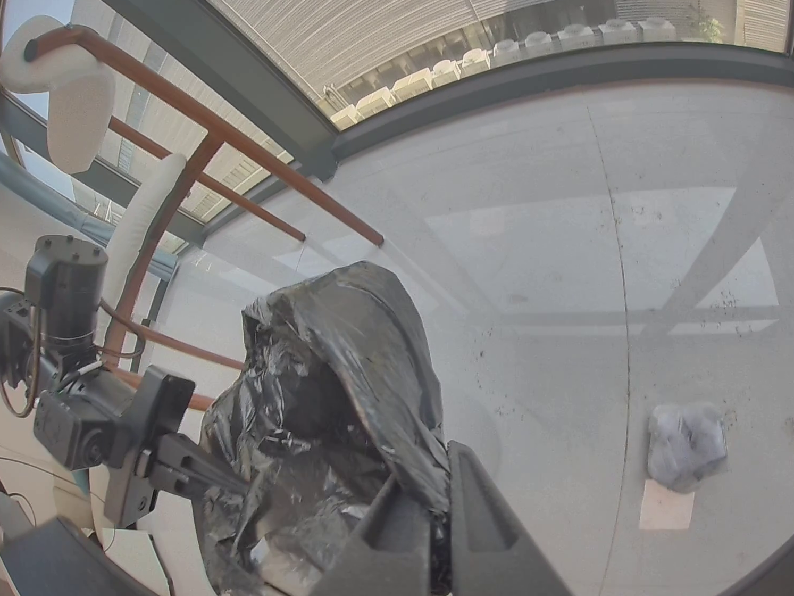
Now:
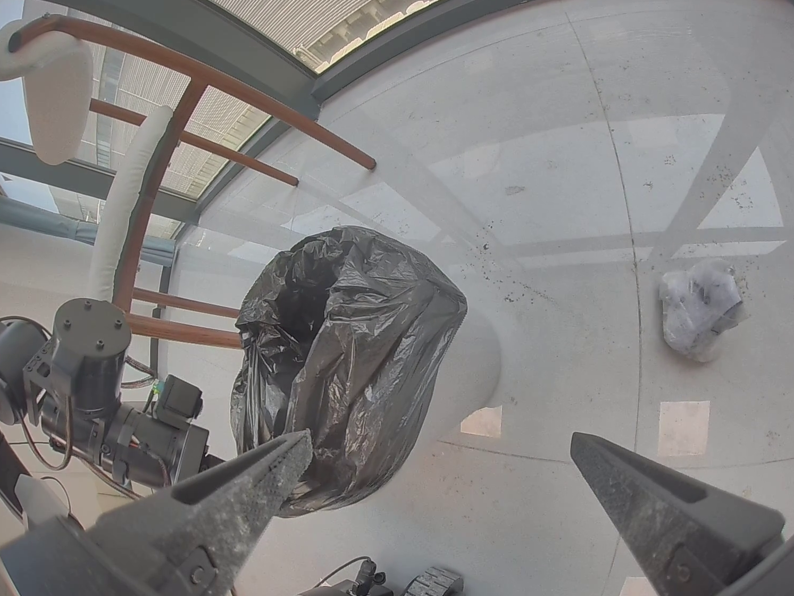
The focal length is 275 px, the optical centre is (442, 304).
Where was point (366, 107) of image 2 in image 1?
[381, 173]
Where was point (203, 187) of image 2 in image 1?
[214, 212]
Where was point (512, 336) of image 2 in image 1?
[500, 439]
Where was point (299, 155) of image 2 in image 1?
[310, 207]
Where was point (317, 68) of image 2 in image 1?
[340, 124]
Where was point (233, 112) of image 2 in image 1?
hidden
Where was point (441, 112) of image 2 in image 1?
[454, 194]
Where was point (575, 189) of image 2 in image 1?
[578, 297]
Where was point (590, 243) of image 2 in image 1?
[587, 356]
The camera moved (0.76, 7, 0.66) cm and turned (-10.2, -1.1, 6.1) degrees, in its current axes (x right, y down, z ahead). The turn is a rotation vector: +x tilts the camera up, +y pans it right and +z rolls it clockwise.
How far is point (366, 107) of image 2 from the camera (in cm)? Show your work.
Match in image 1: (381, 173)
Lens distortion: too large to triangulate
Estimated depth ≈ 64.1 cm
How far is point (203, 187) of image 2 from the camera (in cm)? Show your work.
Match in image 1: (214, 212)
Lens distortion: too large to triangulate
Estimated depth ≈ 133.0 cm
